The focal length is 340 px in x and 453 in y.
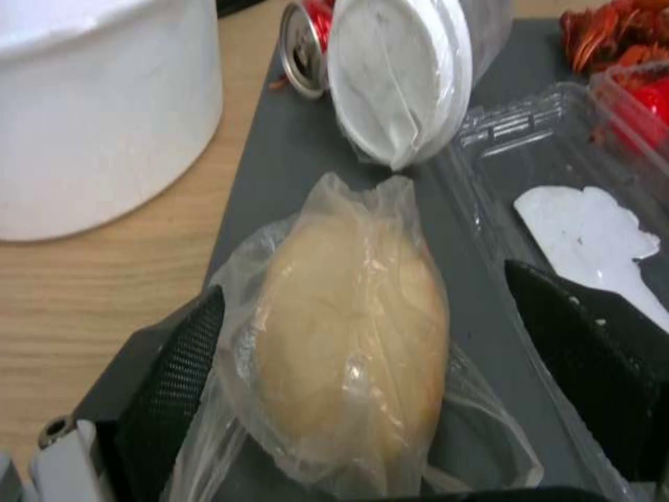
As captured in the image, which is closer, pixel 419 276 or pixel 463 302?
pixel 419 276

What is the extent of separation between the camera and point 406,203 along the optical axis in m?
0.149

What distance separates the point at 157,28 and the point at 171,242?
3.60 inches

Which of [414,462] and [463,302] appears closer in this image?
[414,462]

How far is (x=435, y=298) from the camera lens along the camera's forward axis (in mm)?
130

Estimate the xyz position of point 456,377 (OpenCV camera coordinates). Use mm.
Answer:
(56, 42, 156)

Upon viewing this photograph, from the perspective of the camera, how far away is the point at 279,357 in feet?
0.386

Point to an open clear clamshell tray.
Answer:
[557,174]

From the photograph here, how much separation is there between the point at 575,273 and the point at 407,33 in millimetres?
129

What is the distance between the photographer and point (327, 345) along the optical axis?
11.2 centimetres

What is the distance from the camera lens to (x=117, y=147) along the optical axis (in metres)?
0.179

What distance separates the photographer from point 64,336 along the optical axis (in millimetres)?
179

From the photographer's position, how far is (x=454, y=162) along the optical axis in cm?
22.5

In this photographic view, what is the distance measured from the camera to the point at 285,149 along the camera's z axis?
0.254 metres

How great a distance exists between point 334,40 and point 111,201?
0.491 feet

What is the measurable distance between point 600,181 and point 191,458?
0.831ft

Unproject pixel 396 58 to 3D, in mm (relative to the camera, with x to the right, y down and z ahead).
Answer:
(34, -80, 184)
